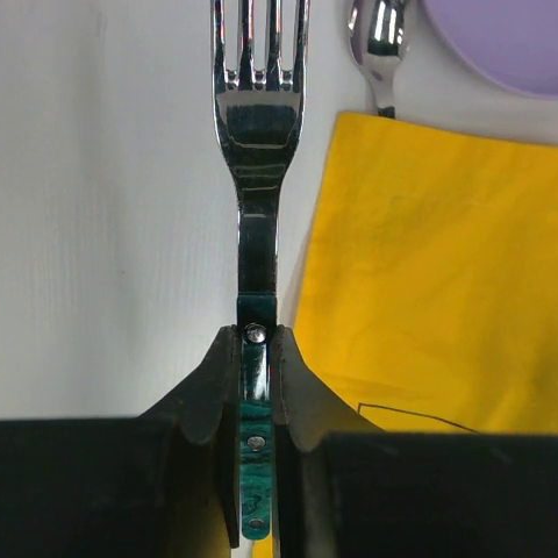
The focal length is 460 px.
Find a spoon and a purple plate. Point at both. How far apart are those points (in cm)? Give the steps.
Spoon: at (378, 28), depth ≈ 26.9 cm
Purple plate: at (553, 49), depth ≈ 28.8 cm
Difference across the image ≈ 11.8 cm
Depth difference = 28.8 - 26.9 = 1.9 cm
Distance = sqrt(difference across the image^2 + depth difference^2) = sqrt(11.8^2 + 1.9^2) = 12.0 cm
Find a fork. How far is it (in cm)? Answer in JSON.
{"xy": [259, 101], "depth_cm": 11.5}
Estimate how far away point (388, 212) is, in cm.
29.8
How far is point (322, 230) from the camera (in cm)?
29.7
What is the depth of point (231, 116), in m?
0.116
